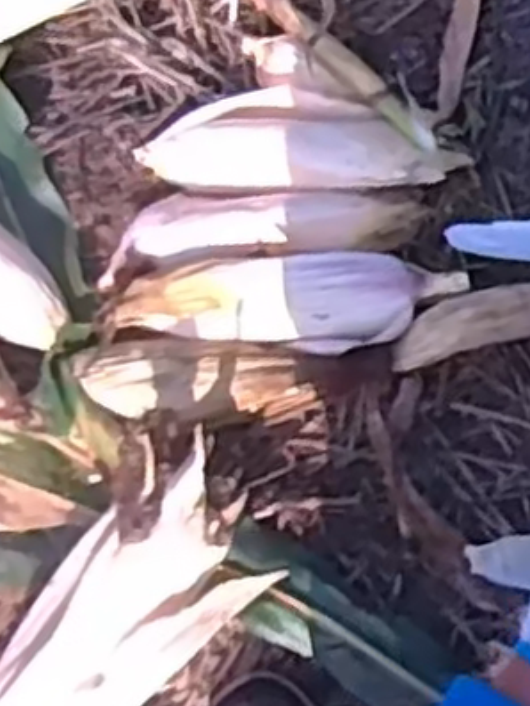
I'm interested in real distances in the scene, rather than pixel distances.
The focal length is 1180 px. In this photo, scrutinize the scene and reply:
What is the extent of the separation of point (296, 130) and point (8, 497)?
346 millimetres

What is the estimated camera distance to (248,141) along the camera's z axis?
92.0 cm

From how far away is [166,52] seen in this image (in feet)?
3.327

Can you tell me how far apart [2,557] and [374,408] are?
0.289 metres

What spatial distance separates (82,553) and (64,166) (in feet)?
1.070

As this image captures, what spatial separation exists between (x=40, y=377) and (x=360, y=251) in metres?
0.253

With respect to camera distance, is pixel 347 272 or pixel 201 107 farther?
pixel 201 107

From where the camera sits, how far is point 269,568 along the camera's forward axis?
2.692 ft

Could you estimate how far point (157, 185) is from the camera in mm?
969

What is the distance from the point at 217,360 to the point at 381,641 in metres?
0.222

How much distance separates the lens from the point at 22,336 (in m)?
0.903

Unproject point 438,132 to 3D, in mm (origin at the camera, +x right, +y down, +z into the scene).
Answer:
(133, -169, 889)

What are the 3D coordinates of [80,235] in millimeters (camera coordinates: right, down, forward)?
(-148, -96, 969)

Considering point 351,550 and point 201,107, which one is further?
point 201,107

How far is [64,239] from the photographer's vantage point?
96.7 centimetres

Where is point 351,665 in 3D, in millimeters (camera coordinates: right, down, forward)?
(58, 202, 806)

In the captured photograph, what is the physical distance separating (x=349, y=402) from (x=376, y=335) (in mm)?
59

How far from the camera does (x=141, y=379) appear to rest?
0.870m

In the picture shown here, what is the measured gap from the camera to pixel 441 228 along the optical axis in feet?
2.977

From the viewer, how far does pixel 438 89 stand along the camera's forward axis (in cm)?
91.3

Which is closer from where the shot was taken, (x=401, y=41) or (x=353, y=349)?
(x=353, y=349)
